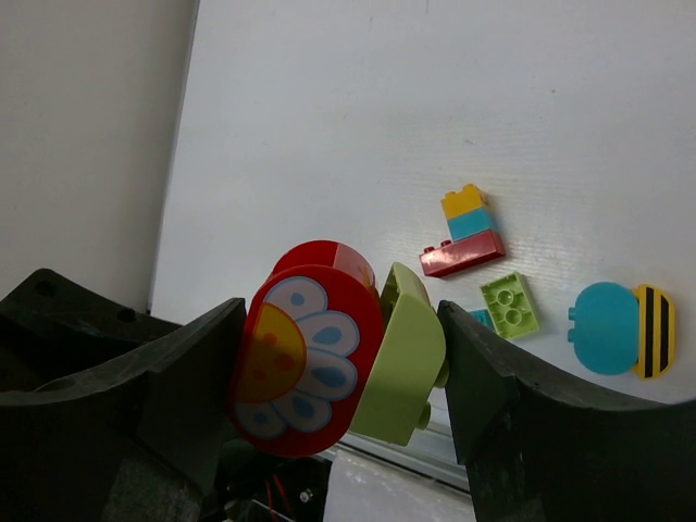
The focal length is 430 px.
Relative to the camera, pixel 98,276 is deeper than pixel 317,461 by 17 cm.
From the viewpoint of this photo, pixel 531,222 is 35 cm away.
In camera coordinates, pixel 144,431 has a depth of 8 cm.
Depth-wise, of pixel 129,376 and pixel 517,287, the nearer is pixel 129,376.
